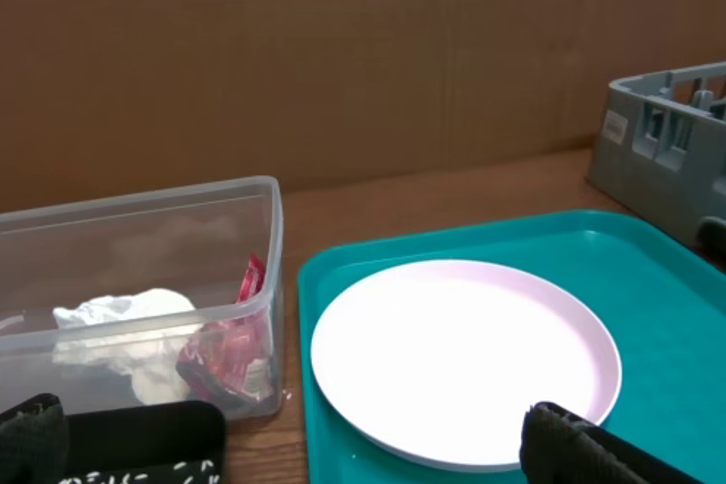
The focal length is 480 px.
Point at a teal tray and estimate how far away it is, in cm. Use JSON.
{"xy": [681, 316], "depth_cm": 32.4}
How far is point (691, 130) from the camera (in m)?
0.384
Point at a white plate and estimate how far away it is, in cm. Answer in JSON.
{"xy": [457, 339], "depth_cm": 33.1}
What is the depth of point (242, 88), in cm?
55.7
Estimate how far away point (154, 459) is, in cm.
28.1
